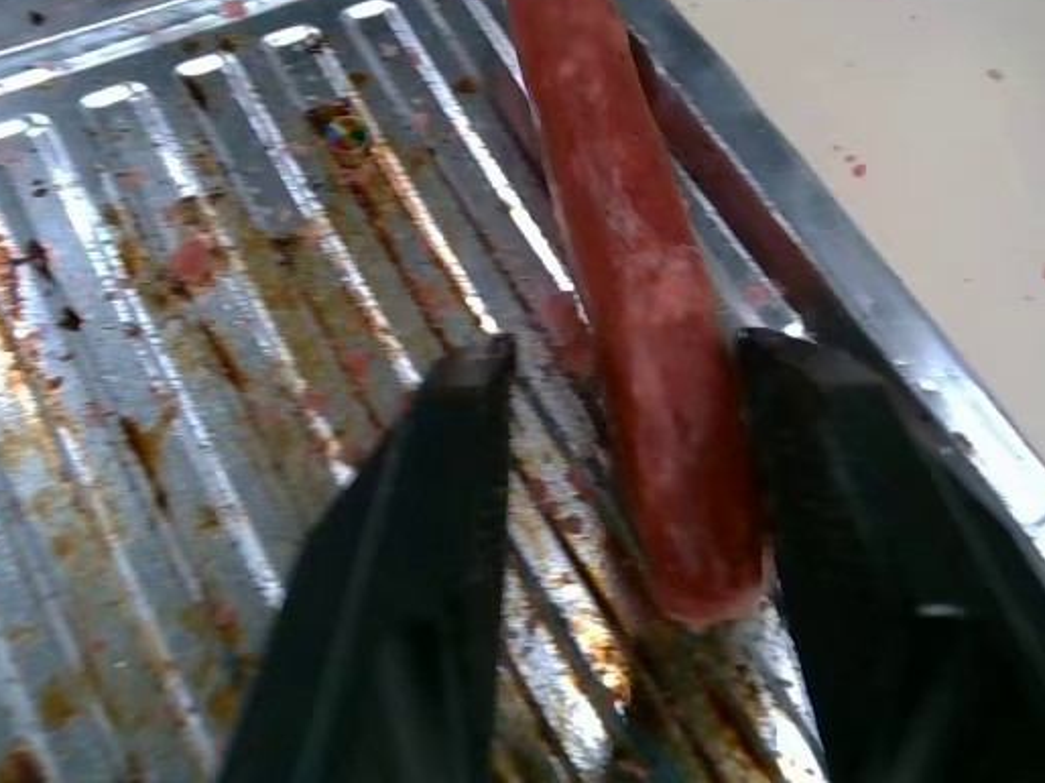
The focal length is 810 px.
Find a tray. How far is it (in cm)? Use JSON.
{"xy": [200, 476], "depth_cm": 9.4}
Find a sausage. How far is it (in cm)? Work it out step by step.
Location: (627, 297)
Endpoints: (579, 290), (704, 260)
Size in the image = sqrt((704 - 579)^2 + (290 - 260)^2) = 129 px
Actual size: about 1.6 cm
Distance from the camera = focal length * actual size / size in the image = 810 * 1.6 / 129 = 10.0 cm
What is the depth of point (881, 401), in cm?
7.8
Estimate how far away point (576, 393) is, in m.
0.11
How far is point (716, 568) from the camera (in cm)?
8.9
